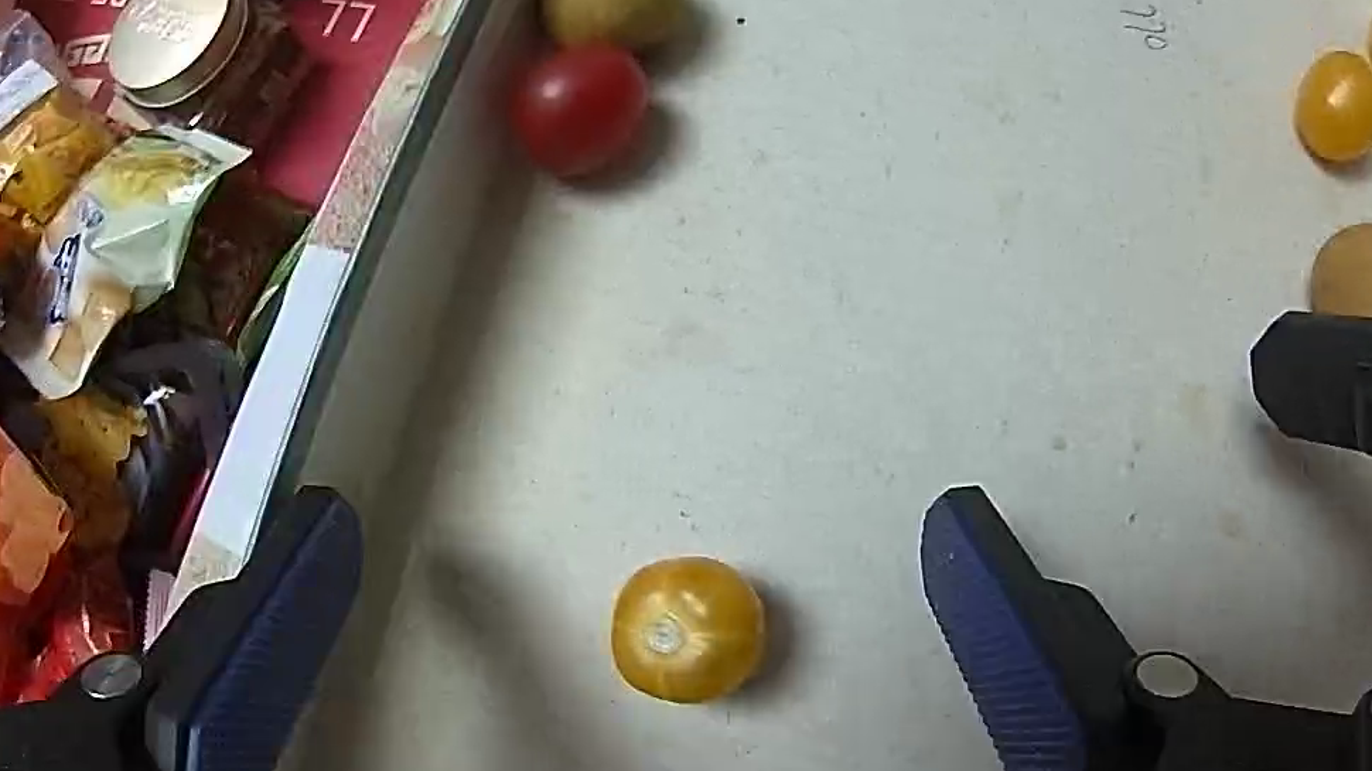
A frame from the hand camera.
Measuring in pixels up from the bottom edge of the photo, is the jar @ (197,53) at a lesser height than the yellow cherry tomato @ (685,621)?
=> no
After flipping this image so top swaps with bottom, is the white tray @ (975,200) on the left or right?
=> right
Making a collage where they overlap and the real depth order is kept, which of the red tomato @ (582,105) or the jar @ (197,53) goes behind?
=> the jar
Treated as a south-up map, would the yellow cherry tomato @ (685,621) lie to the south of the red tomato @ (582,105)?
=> no
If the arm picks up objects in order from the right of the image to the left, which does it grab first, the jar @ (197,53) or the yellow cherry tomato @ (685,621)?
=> the yellow cherry tomato
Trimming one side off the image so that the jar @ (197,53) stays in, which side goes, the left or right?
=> right
